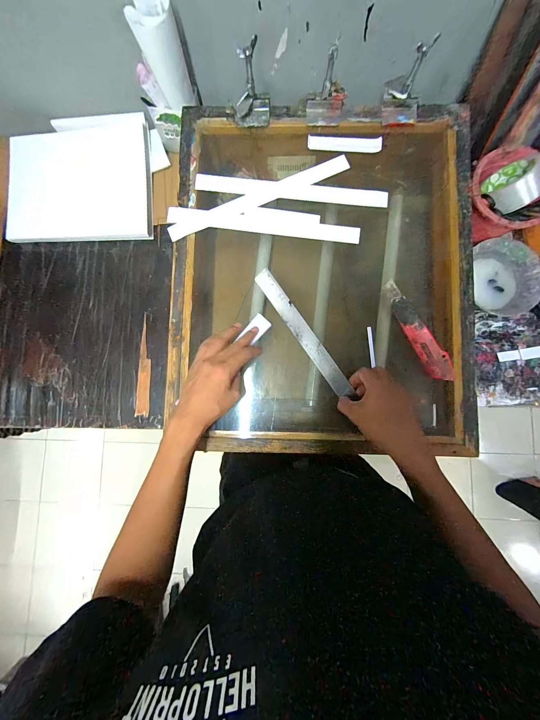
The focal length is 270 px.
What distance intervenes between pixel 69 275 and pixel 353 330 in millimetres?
656

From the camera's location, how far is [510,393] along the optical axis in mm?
561

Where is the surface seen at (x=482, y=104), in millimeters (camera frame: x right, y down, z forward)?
(371, -447, 469)

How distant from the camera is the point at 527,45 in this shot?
1.409 ft

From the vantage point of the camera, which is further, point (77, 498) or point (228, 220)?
point (77, 498)

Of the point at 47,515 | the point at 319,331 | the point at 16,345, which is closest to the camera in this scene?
the point at 319,331

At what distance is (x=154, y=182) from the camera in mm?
630

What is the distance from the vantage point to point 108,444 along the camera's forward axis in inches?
54.34

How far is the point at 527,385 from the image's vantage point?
562mm

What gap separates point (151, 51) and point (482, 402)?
88.5 centimetres

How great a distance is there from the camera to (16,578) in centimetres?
132.9

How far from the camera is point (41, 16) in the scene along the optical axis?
649 millimetres

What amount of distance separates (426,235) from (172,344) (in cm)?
54.3

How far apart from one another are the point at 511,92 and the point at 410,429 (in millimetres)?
630

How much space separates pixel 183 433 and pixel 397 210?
22.45 inches

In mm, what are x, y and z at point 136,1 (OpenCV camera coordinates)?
(-203, -546, 408)

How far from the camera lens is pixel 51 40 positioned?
685 millimetres

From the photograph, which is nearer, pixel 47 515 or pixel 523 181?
pixel 523 181

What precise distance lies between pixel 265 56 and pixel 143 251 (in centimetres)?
43.8

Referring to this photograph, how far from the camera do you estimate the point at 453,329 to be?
43.8cm

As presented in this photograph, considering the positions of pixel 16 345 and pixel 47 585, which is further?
pixel 47 585

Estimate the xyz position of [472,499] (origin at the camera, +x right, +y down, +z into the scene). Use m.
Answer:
(0.968, 0.666, 1.283)

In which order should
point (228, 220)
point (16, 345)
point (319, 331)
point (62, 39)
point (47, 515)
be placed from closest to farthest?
point (228, 220), point (319, 331), point (16, 345), point (62, 39), point (47, 515)
